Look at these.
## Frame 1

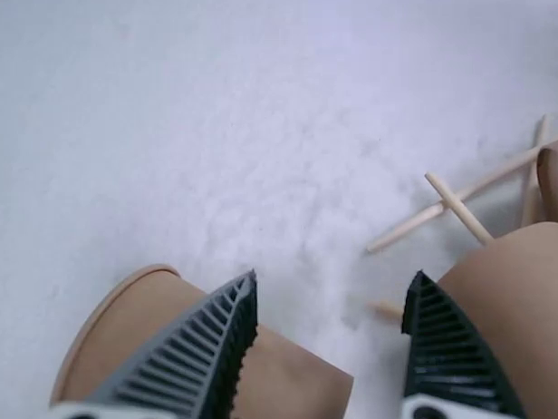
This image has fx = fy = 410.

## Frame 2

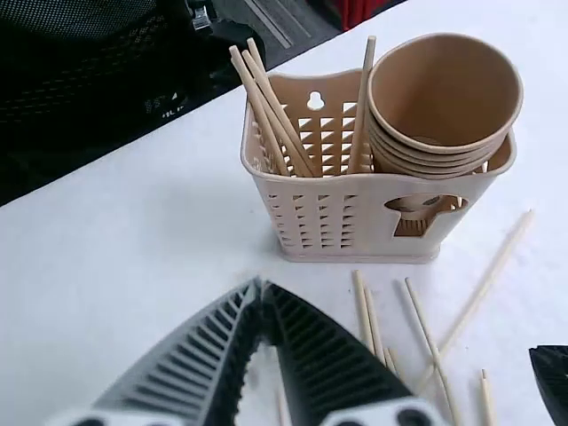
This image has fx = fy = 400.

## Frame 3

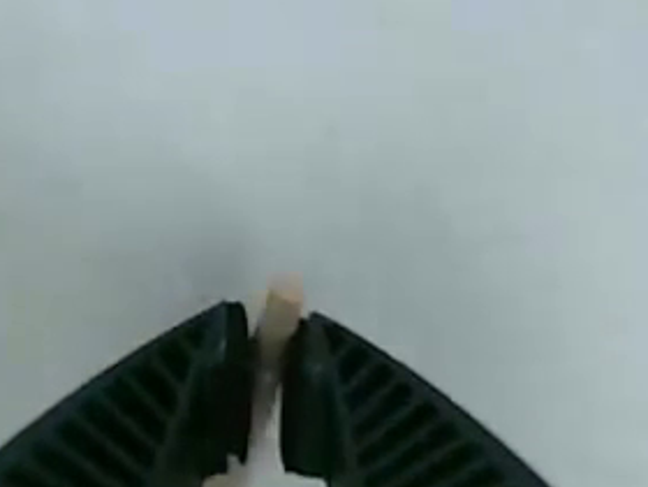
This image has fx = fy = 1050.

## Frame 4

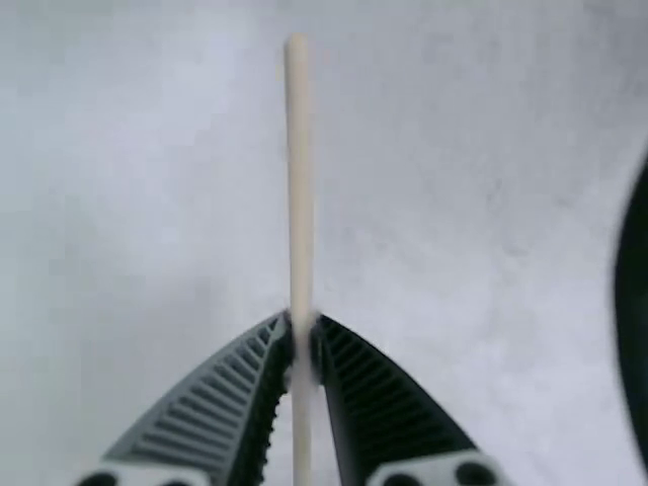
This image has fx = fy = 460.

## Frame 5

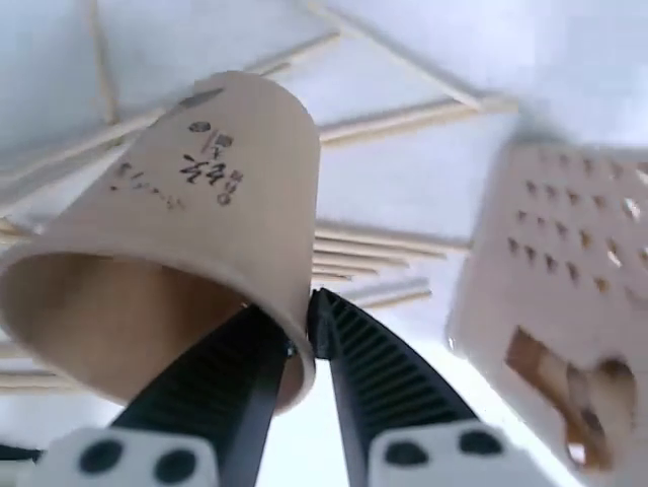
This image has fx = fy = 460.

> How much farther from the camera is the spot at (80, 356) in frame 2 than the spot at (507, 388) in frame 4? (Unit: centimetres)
12.7
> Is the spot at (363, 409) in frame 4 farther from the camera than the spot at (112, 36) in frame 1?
no
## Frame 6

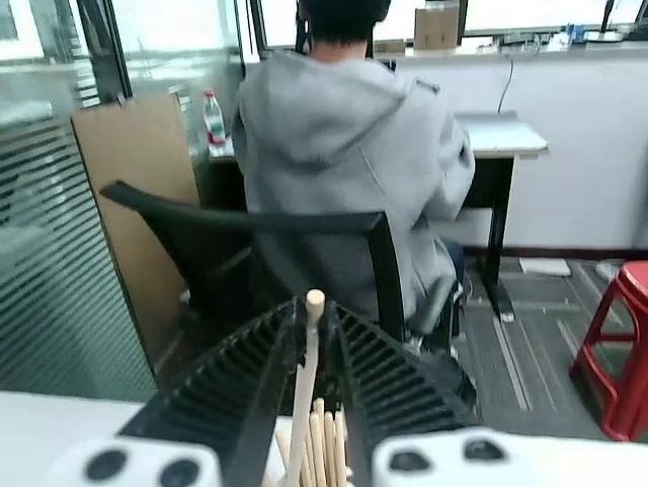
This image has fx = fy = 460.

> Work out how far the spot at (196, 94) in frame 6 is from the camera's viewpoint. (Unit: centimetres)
166.4
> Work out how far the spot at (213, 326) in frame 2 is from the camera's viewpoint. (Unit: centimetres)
11.0
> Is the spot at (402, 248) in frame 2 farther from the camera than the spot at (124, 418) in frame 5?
yes
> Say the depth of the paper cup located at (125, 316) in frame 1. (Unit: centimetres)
12.5
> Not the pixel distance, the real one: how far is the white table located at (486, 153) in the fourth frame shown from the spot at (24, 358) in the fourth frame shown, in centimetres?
21.1
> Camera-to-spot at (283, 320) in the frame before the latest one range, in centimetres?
11.3
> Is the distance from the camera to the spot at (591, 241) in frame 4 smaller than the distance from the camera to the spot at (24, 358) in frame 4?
yes
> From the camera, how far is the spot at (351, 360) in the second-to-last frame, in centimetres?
10.4
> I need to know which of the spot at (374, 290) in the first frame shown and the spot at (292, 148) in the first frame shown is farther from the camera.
spot at (292, 148) in the first frame shown
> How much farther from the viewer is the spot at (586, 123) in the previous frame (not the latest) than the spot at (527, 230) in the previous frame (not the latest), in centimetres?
5.7
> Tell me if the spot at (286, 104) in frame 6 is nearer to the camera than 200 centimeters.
yes
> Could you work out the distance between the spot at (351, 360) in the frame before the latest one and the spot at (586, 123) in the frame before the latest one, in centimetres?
25.8
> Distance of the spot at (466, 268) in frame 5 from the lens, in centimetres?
27.5
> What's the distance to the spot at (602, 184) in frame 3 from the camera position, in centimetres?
12.4
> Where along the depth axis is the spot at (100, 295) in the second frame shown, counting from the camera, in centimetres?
33.3
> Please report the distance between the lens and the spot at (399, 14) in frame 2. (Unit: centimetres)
38.9
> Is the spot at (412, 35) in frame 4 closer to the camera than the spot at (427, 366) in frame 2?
yes
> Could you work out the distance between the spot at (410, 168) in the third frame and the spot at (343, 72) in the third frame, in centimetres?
1.4
